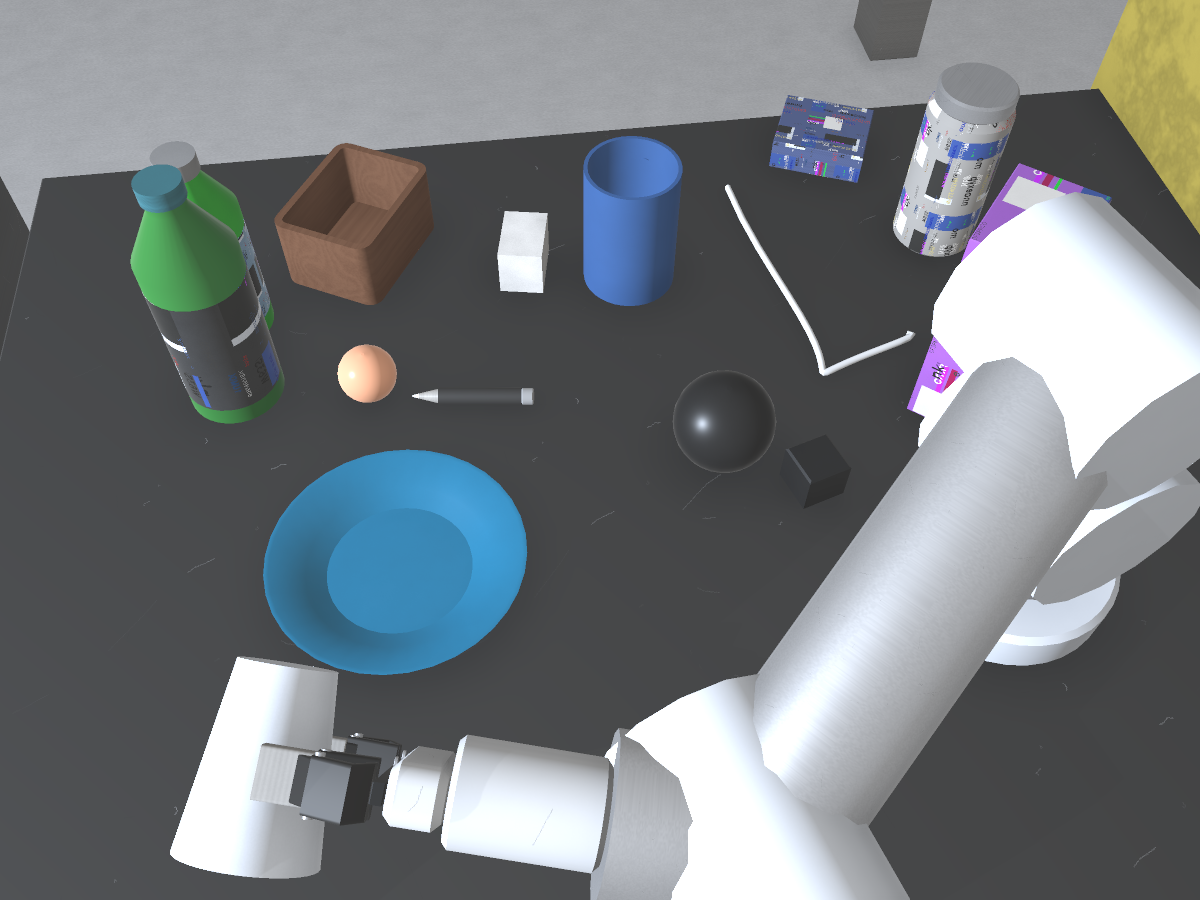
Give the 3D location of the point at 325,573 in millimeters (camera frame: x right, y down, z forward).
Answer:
(-182, 82, 732)

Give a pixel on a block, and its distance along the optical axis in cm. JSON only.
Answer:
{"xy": [523, 252], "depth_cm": 86.7}

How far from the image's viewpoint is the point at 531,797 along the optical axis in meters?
0.507

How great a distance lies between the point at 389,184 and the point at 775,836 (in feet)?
2.107

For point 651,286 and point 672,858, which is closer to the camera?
point 672,858

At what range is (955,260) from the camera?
3.030ft

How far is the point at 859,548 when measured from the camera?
0.534 metres

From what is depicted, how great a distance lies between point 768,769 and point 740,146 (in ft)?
2.180

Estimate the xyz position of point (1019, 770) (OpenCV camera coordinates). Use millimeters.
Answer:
(252, 192, 661)

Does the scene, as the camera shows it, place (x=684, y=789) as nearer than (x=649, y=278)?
Yes

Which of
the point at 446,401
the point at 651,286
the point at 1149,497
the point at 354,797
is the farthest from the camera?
the point at 651,286

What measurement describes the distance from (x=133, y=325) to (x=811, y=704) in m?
0.630

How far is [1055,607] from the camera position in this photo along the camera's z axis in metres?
0.687

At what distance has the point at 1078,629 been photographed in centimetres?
67.9

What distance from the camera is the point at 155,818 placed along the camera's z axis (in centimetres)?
63.8

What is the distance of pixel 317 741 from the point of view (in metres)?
0.517

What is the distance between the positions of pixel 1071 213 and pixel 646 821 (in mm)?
353

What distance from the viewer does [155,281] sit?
702 millimetres
